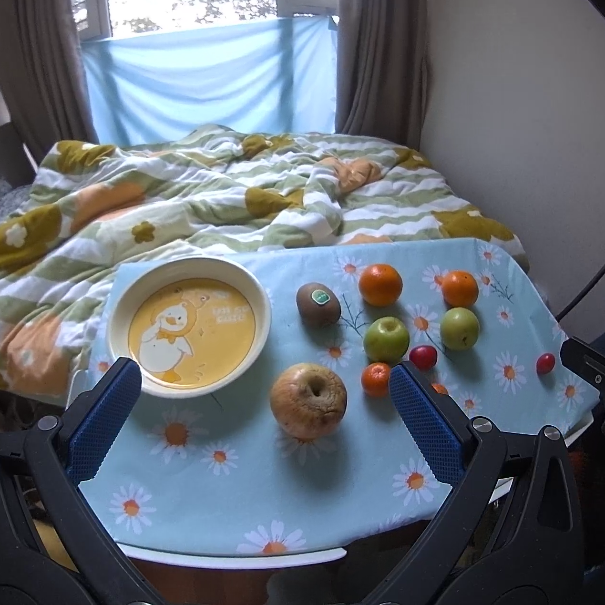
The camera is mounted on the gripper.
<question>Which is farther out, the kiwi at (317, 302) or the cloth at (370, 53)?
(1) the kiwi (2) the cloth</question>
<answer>2</answer>
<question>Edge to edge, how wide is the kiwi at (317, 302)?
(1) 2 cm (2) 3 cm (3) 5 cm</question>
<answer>3</answer>
